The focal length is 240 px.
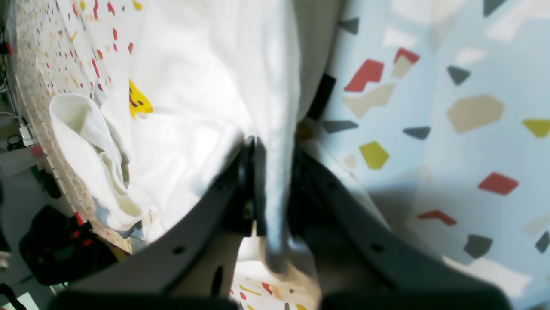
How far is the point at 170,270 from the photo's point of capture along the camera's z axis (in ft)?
0.169

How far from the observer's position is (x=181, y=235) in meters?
0.062

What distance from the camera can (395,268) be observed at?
51mm

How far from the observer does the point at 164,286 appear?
4.7cm

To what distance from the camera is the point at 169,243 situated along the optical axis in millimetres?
60

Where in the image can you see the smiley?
(137, 101)

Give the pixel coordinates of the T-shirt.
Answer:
(194, 64)

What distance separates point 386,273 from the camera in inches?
1.96

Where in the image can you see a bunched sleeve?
[85, 128]
